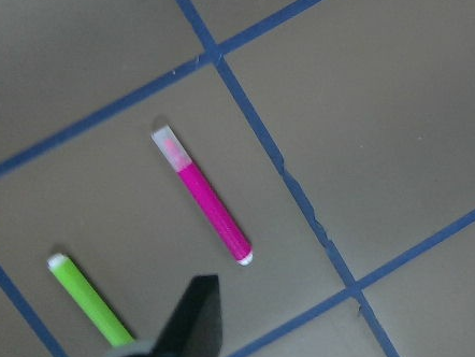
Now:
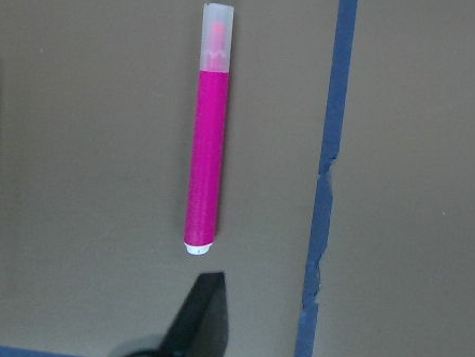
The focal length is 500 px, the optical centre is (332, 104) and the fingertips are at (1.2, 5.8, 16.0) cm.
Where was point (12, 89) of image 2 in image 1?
[81, 251]
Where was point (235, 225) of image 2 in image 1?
[256, 232]
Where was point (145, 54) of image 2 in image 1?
[137, 182]
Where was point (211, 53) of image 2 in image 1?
[175, 158]
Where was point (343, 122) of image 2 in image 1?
[273, 139]
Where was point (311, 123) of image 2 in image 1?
[257, 153]
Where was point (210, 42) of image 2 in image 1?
[169, 153]
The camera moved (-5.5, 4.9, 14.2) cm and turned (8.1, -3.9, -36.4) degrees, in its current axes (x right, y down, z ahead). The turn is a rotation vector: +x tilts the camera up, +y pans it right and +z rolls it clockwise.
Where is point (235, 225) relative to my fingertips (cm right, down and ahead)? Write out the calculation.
In image 1: (256, 232)
Lens distortion: small
Corrected for the turn = (256, 232) rotated by (-8.1, 3.9, 36.4) degrees = (202, 241)
Shift in x = 202 - 235 = -33 px
Pixels from centre = 202 - 332 = -130 px
Depth = (focal length * move right - pixels from centre * move ahead) / shift = (500 * (-5.5) - (-130) * 14.2) / (-33) = (-2750 - (-1846)) / (-33) = -904 / (-33) = 27.4 cm
Right of the camera = (x - centre x) * depth / focal length = (235 - 332) * 27.4 / 500 = -5.3 cm
Down from the camera = (y - centre y) * depth / focal length = (225 - 104) * 27.4 / 500 = 6.6 cm
From the fingertips = (right, down, depth) - fingertips = (-5.3, 6.6, 27.4) - (1.2, 5.8, 16.0) = (-6.5, 0.8, 11.4) cm
Would the fingertips close on that exact spot? no
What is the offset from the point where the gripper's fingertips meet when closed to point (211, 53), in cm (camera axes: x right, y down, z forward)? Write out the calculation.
In image 1: (175, 158)
Lens distortion: small
Corrected for the turn = (175, 158) rotated by (-8.1, 3.9, 36.4) degrees = (185, 131)
Shift in y = 131 - 53 = 78 px
Pixels from centre = 131 - 104 = 27 px
Depth = (focal length * move down - pixels from centre * move ahead) / shift = (500 * 4.9 - 27 * 14.2) / 78 = (2450 - 383.4) / 78 = 2066.6 / 78 = 26.5 cm
Right of the camera = (x - centre x) * depth / focal length = (211 - 332) * 26.5 / 500 = -6.4 cm
Down from the camera = (y - centre y) * depth / focal length = (53 - 104) * 26.5 / 500 = -2.7 cm
From the fingertips = (right, down, depth) - fingertips = (-6.4, -2.7, 26.5) - (1.2, 5.8, 16.0) = (-7.6, -8.5, 10.5) cm
Would the fingertips close on that exact spot? no
